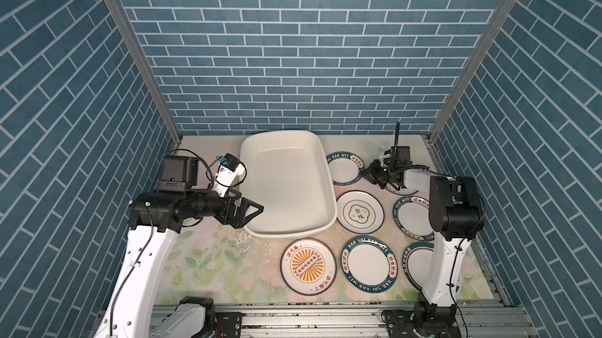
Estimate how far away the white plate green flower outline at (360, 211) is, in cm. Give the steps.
Actual size: about 17.8 cm
Edges: (336, 211), (385, 211)
Size in pixels = 385 - 336 = 49 px
Focal length: about 270 px
Depth = focal length * actual size / size in pixels = 270 * 17.8 / 49 = 98.1 cm
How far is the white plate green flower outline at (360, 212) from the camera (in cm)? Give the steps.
Actual size: about 17.3 cm
Edges: (360, 189), (360, 234)
Size in pixels = 234 - 189 = 45 px
Depth = focal length * actual size / size in pixels = 270 * 17.3 / 45 = 103.8 cm
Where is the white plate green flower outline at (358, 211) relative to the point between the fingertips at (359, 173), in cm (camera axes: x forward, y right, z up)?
-8.3, -2.4, -13.8
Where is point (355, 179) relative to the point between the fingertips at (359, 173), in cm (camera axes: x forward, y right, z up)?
-2.2, -2.4, -2.6
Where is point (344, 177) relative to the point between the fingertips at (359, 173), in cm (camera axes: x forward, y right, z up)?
1.1, -5.9, -2.0
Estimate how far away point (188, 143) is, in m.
1.226
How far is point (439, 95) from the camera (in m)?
1.110
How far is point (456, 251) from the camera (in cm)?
60.0
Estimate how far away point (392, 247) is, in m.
0.904
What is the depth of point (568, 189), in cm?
65.2
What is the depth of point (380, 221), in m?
0.951
